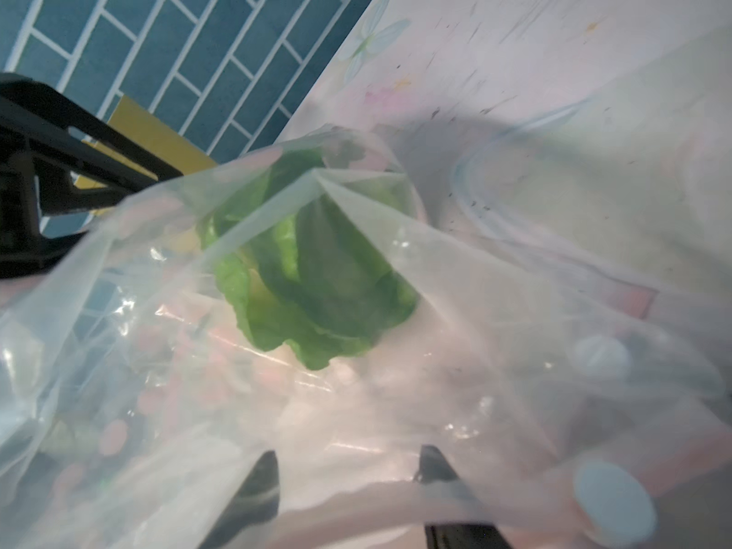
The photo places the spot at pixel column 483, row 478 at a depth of 12.7cm.
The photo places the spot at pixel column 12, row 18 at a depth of 30.8cm.
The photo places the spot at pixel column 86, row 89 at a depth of 36.6cm.
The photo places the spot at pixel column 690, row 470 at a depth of 9.7cm.
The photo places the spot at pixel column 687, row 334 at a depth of 11.0cm.
